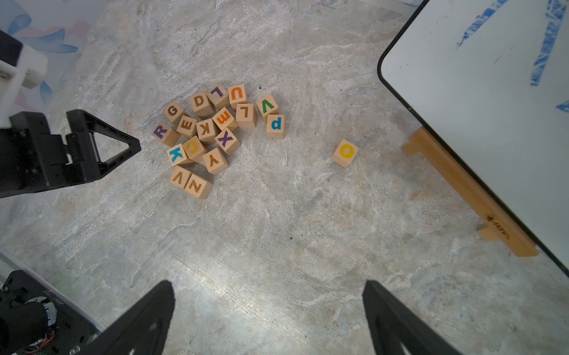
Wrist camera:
[request] To grab the white board at (490, 100), should the gripper move toward the left or right side of the image? Return JSON.
[reply] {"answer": "right"}
[request] Suppose the left side of the image were blacked out. Would the part of the wooden stand at (500, 228) be hidden? Return JSON.
[reply] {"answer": "no"}
[request] If you cut the picture in two and binned the half with the part of the wooden stand at (500, 228), which half, left or right, did you bin? Return JSON.
[reply] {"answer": "right"}
[request] To slide the wooden block at (346, 151) away from the light-wood letter block at (214, 159), which way do I push it, right or left, from the camera's view? Return JSON.
[reply] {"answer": "right"}
